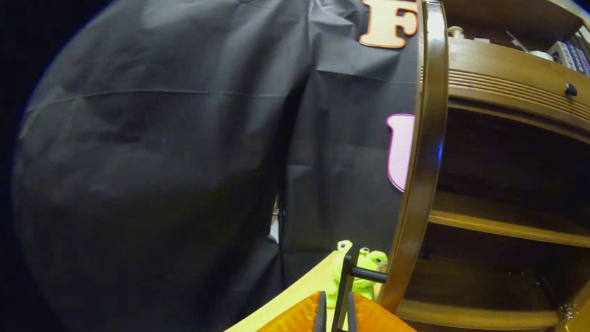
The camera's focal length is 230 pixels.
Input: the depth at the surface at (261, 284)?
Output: From the look of it, the surface at (261, 284) is 74.8 cm from the camera.
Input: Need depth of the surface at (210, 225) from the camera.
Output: Along the camera's viewing axis, the surface at (210, 225) is 53.6 cm out.
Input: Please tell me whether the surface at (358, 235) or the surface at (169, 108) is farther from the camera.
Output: Comparing the surface at (358, 235) with the surface at (169, 108), the object at greater depth is the surface at (358, 235).
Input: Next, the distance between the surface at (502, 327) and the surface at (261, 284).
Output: As the crow flies, the surface at (502, 327) to the surface at (261, 284) is 81.5 cm.
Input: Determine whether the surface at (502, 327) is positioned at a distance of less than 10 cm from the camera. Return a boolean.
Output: false
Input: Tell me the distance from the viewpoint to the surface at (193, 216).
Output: The surface at (193, 216) lies at roughly 48.2 cm from the camera.
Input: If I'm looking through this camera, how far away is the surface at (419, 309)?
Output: The surface at (419, 309) lies at roughly 34.4 cm from the camera.
